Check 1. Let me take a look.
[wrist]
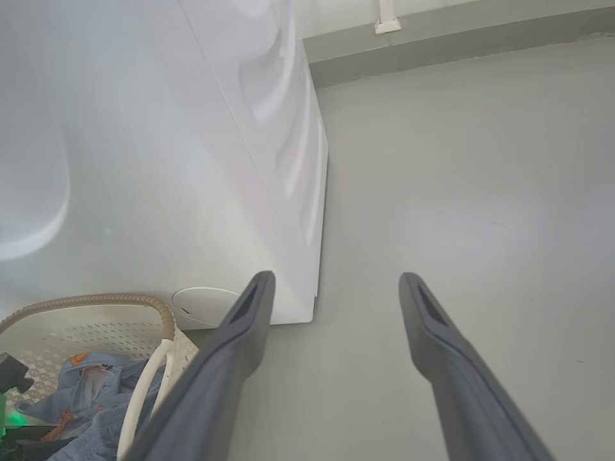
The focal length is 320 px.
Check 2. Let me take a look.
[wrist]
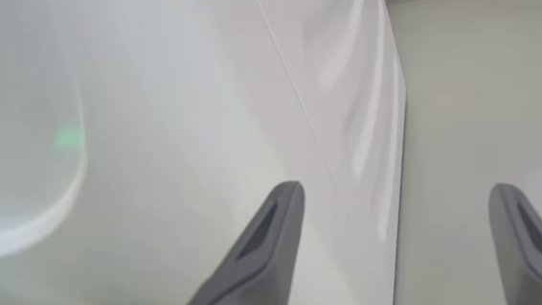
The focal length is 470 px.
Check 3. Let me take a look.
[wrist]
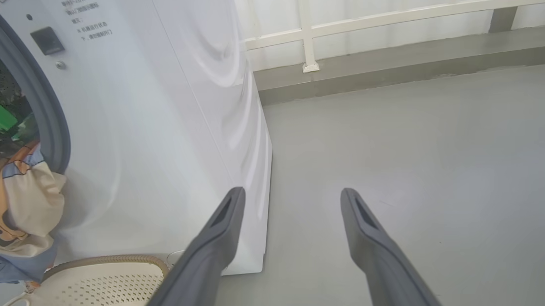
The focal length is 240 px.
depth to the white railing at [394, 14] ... 80 cm
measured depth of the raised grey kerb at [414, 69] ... 84 cm
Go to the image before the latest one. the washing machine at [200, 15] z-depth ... 21 cm
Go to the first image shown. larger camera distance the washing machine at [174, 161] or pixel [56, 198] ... pixel [56, 198]
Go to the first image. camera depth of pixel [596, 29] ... 64 cm
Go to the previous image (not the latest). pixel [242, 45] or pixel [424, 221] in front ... pixel [242, 45]
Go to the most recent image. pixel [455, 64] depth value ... 81 cm
